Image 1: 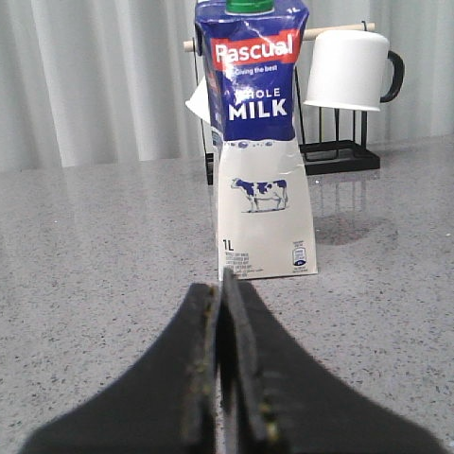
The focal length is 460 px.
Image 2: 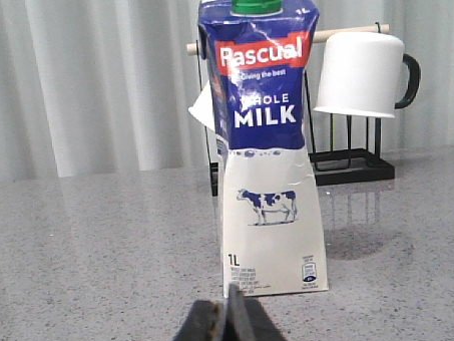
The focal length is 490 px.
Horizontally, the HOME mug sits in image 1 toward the right.
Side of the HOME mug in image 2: right.
